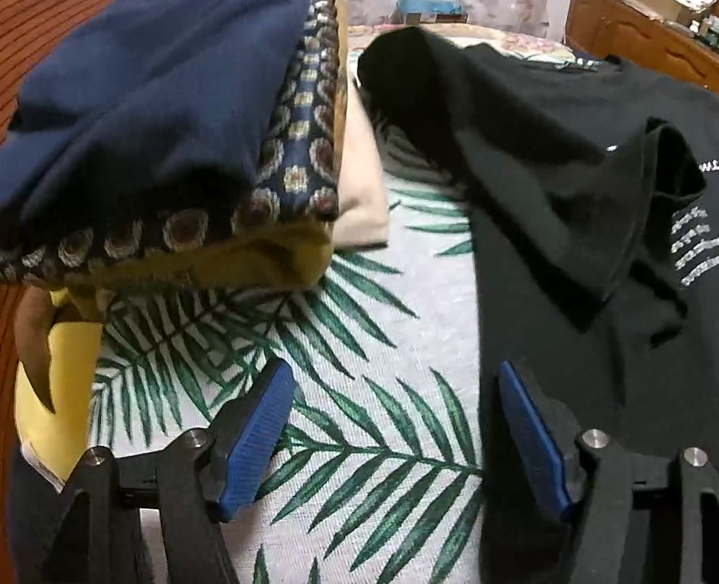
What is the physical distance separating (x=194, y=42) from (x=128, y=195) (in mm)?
65

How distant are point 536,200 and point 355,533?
0.156 m

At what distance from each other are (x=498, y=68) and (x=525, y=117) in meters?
0.130

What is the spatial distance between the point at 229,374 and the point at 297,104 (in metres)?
0.104

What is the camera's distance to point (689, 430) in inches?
3.72

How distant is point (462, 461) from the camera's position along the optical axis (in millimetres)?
111

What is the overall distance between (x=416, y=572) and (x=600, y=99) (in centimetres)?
33.1

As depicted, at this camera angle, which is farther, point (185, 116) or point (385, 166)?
point (385, 166)

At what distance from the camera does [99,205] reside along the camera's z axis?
9.6 centimetres

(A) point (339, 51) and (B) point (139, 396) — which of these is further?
(A) point (339, 51)

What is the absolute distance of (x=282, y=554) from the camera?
9.6 cm

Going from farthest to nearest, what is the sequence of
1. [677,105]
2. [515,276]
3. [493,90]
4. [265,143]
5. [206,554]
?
1. [677,105]
2. [493,90]
3. [515,276]
4. [265,143]
5. [206,554]

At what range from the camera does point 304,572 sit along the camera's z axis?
9.3 centimetres

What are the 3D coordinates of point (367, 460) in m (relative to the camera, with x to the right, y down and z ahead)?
(0.002, 0.055, 0.114)

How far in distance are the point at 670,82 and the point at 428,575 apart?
0.523 metres

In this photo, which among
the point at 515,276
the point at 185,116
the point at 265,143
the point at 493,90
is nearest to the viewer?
the point at 185,116

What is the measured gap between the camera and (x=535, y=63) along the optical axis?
0.267 meters

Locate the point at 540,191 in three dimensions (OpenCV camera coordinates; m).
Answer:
(0.086, -0.048, 0.158)

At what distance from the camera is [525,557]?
8.5cm

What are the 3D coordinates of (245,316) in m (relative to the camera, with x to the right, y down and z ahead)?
(-0.047, 0.010, 0.147)

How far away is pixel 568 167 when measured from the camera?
160mm

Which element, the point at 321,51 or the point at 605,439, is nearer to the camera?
the point at 605,439

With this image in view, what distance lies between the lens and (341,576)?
0.092 meters
